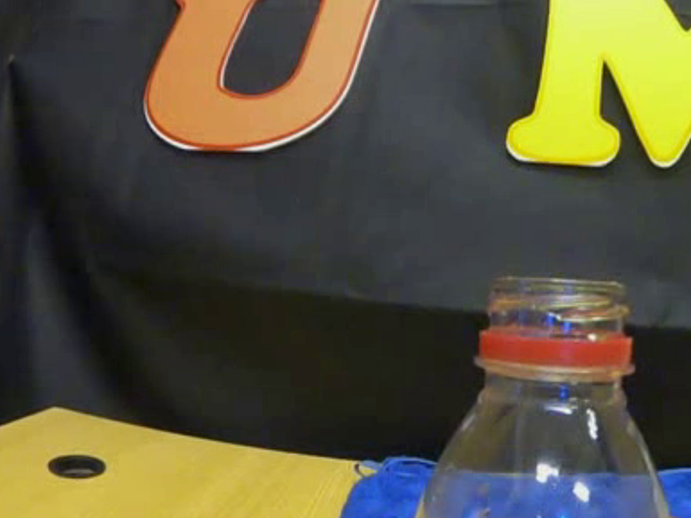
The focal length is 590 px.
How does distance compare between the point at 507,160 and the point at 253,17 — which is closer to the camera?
the point at 507,160

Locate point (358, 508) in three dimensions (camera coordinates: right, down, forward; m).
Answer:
(-0.002, 0.212, 0.403)

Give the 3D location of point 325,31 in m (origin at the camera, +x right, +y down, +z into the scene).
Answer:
(-0.039, -0.276, 0.584)

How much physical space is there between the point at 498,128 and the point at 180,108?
1.157 ft

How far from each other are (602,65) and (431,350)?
1.137ft

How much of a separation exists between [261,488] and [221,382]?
15.3 centimetres

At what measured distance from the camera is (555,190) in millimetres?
481

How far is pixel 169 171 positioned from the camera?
0.606 meters

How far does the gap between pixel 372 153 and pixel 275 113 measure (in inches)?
4.89

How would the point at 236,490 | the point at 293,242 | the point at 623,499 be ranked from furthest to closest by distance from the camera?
the point at 293,242, the point at 236,490, the point at 623,499

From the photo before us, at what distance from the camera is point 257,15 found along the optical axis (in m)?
0.616

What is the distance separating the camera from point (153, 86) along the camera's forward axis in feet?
2.068

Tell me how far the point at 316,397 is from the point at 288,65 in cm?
38.7

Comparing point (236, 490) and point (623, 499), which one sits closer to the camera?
point (623, 499)

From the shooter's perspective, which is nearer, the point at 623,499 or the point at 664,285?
the point at 623,499

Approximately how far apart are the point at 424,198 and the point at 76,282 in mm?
424

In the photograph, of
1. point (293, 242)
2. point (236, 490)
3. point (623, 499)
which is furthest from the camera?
point (293, 242)

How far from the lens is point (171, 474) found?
1.514 ft

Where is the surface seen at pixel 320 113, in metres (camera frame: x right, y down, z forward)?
(-0.032, -0.165, 0.569)

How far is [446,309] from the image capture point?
0.493 meters

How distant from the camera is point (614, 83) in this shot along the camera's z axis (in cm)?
47.8

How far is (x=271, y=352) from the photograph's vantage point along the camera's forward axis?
554 millimetres

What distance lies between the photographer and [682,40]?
1.510 feet
